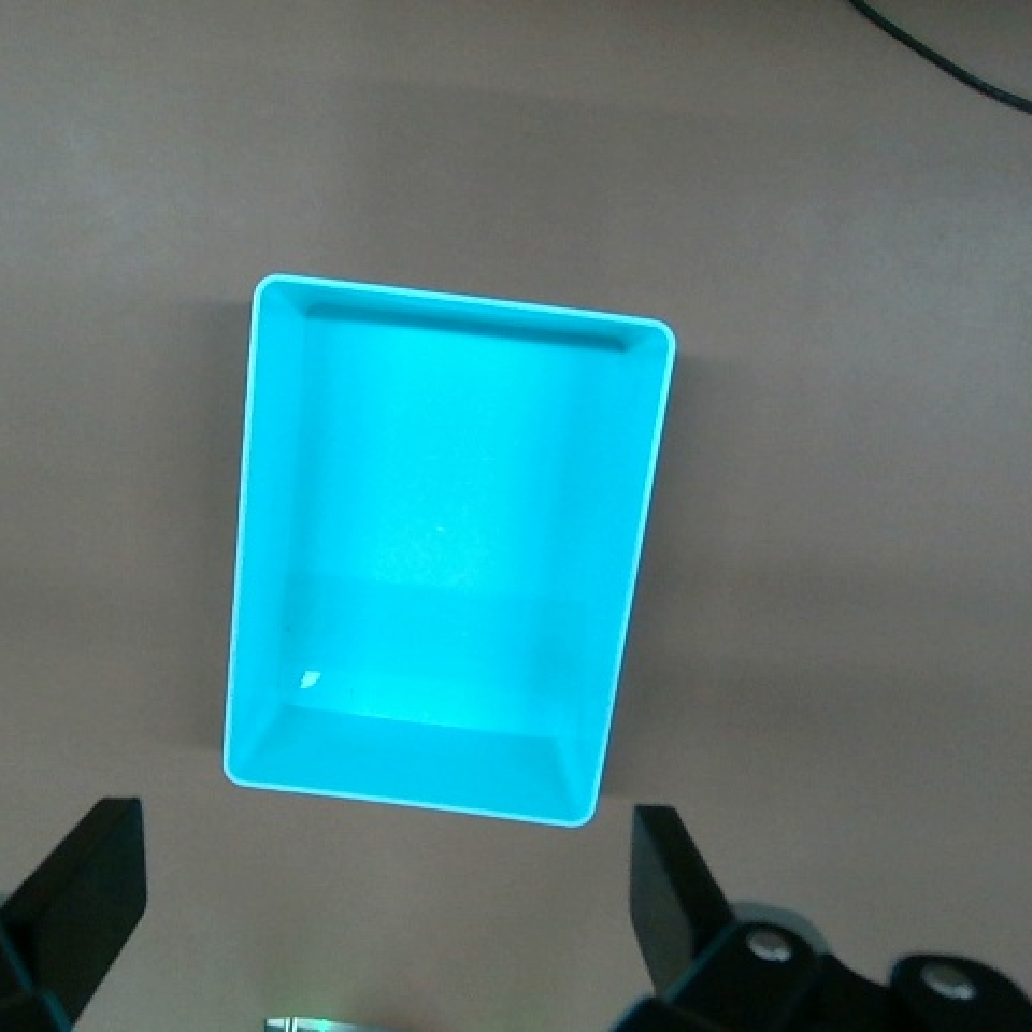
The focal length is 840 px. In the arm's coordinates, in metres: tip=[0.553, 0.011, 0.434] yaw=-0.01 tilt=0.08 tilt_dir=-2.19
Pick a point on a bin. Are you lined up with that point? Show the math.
Bin: pixel (446, 551)
Spot straight below the gripper: (458, 491)
Error right in the picture ≈ -0.010 m
Error up in the picture ≈ -0.043 m
Picture right, in the arm's axes = (cos(yaw), sin(yaw)) = (cos(-0.01), sin(-0.01)) = (1.000, -0.010)
Picture up, in the arm's axes = (-sin(yaw), cos(yaw)) = (0.010, 1.000)
Move = error right · picture right + error up · picture up = -0.010 · (1.000, -0.010) + (-0.043) · (0.010, 1.000) = (-0.010, -0.043) m
Target = tip + move = (0.553, 0.011) + (-0.010, -0.043) = (0.543, -0.032) m
Length of the move = √((-0.010)² + (-0.043)²) = 0.044 m
Lined up (within 0.02 m)? 0.044 ≥ 0.02, so no
